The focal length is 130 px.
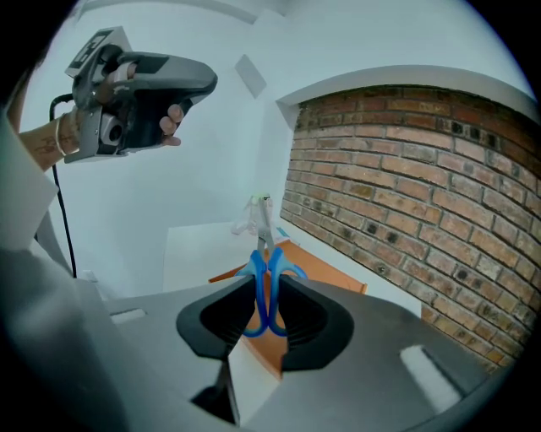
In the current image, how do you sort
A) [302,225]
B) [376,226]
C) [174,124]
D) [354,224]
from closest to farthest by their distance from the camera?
[174,124] → [376,226] → [354,224] → [302,225]

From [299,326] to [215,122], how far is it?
0.81 metres

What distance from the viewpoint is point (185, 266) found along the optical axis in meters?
0.30

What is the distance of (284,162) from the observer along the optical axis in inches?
27.58

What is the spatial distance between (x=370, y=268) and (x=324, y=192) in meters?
0.37

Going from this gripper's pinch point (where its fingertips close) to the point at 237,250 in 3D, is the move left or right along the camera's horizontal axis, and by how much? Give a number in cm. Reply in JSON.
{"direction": "left", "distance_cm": 10.3}

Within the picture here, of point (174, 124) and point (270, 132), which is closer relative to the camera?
point (174, 124)

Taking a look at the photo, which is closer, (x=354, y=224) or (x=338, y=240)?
(x=354, y=224)

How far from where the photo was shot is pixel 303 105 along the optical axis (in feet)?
1.90

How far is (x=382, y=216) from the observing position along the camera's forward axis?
35.7 cm

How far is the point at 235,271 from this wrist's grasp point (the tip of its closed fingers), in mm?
187

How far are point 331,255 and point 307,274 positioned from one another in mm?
267

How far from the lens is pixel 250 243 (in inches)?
18.68

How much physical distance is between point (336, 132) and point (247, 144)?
0.47 m

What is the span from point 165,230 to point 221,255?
0.36 m

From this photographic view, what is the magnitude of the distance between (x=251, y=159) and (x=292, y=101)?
1.243ft

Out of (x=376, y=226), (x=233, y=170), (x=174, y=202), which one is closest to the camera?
(x=376, y=226)

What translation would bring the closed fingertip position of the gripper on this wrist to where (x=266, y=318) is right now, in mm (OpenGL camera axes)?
(4, -48, 6)

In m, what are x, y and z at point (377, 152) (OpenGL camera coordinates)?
(0.382, 0.215, -0.348)

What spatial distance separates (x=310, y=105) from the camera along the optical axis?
544 mm

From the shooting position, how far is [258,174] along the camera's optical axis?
65.5cm

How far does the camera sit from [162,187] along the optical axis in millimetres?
449

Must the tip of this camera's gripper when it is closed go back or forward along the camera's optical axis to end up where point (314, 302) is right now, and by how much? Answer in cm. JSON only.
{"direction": "back", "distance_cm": 4.4}

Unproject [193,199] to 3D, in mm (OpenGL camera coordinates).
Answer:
(-352, 60, -538)

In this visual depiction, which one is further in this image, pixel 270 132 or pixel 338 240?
pixel 270 132

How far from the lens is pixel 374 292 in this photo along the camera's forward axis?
0.29 meters

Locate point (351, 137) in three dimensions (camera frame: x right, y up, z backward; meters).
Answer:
(0.327, 0.304, -0.416)
